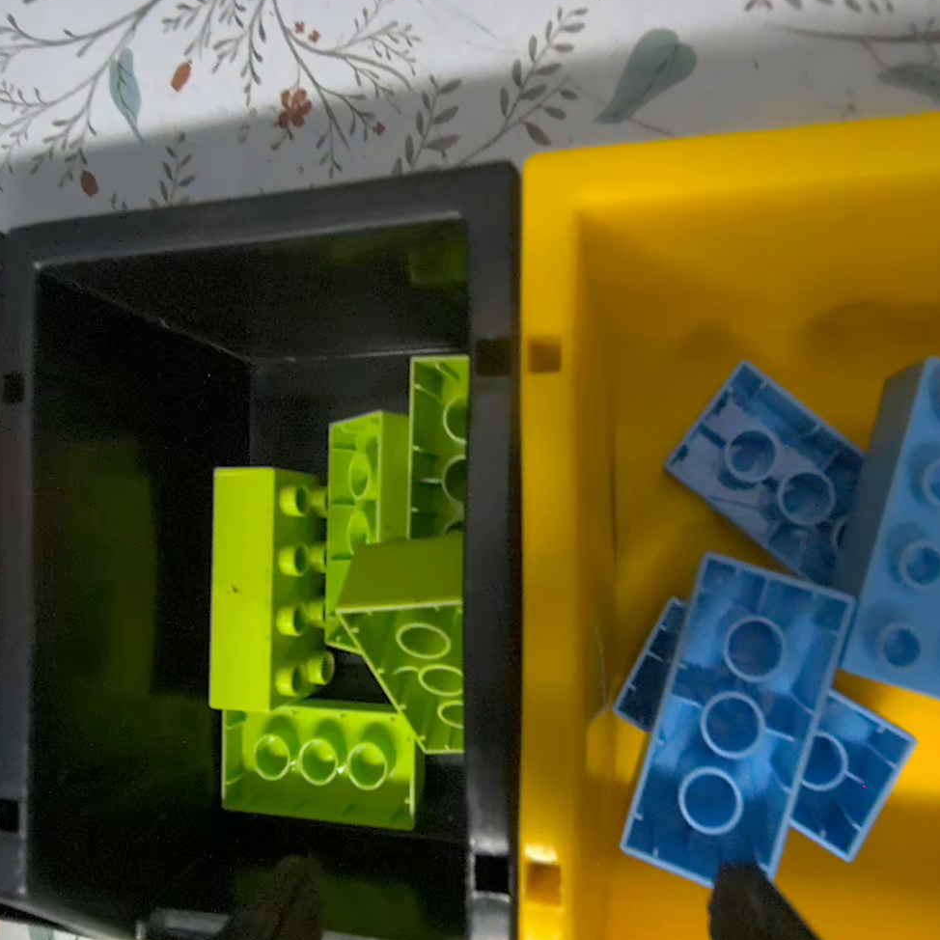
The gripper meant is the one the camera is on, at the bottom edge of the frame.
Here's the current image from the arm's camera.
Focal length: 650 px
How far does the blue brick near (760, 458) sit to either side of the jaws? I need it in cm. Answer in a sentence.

To line the gripper up with the blue brick near (760, 458), it needs to move 5.9cm right.

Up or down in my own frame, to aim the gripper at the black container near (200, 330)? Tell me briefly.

It's up.

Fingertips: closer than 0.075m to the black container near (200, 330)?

no

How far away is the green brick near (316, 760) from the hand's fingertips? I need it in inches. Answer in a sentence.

The separation between the fingertips and the green brick near (316, 760) measures 4.9in.

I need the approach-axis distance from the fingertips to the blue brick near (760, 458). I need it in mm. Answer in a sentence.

The axial distance from the jaws to the blue brick near (760, 458) is 95mm.

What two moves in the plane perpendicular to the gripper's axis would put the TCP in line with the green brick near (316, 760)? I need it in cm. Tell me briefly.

You'd move 6.6cm left and 6.2cm down.

